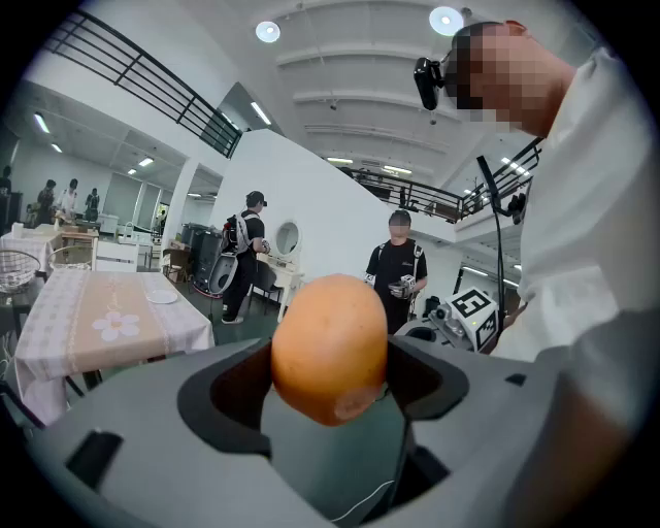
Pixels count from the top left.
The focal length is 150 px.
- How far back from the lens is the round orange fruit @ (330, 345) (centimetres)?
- That's 6.9 centimetres.
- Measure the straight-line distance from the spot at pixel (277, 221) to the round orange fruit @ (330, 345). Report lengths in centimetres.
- Straight line: 295.7 centimetres.
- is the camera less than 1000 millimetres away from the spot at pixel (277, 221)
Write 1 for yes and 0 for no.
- 0
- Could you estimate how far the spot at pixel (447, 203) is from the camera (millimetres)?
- Close to 3805 millimetres.
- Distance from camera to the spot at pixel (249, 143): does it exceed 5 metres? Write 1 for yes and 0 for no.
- 0
